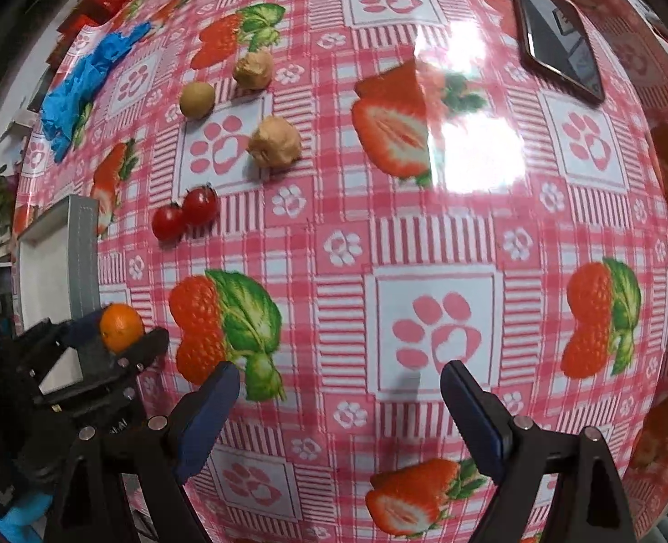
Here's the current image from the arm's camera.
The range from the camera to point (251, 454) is 171 mm.
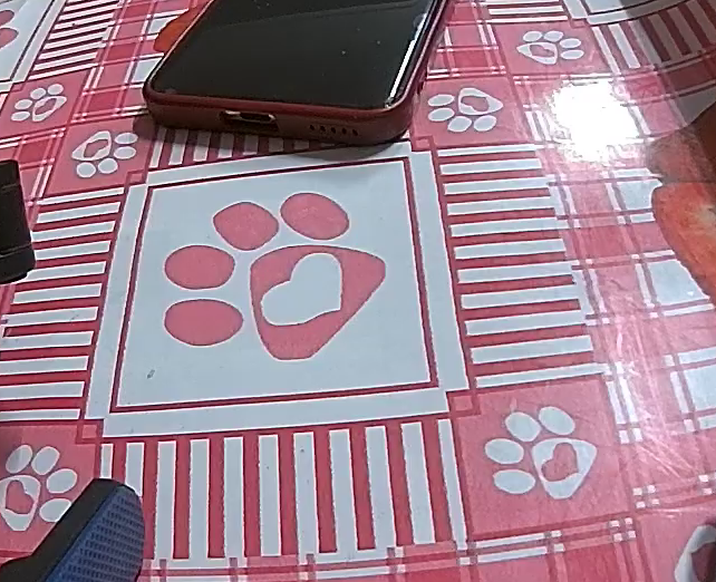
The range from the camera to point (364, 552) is 142 mm.
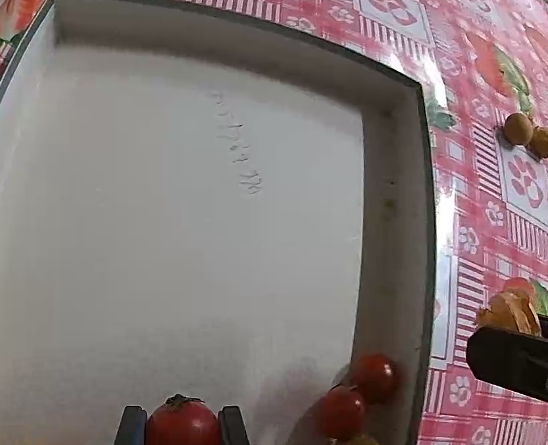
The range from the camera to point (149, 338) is 162 mm.
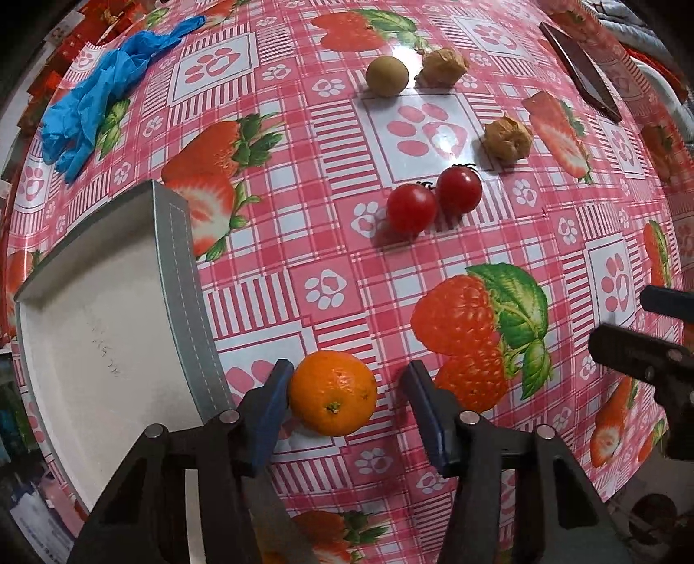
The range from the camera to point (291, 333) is 125 mm.
